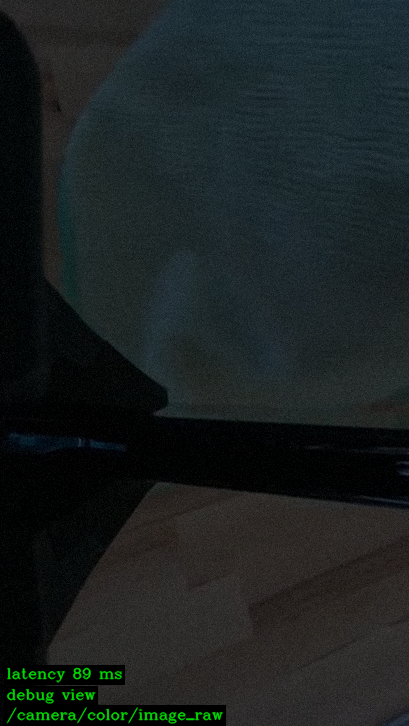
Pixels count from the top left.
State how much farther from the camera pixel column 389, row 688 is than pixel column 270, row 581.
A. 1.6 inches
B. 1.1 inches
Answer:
A
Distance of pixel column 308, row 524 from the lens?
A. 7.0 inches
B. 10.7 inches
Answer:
B
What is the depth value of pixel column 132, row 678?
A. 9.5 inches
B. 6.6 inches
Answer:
A
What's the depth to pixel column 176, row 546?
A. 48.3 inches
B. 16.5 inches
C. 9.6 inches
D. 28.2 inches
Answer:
C
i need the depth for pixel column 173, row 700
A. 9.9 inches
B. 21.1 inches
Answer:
A
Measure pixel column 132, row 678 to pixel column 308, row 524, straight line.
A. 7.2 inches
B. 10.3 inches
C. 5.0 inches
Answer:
C
